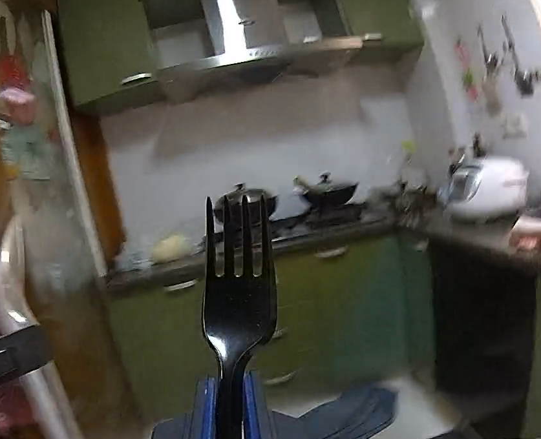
(1) Could you estimate how far the surface at (28,211) is from the camera in m?
Solution: 1.12 meters
(2) Could you estimate how far the surface at (248,172) is from the camera in m?
Solution: 2.14 meters
(3) Could you estimate how far the surface at (70,64) is from the camera in m?
Solution: 1.62 meters
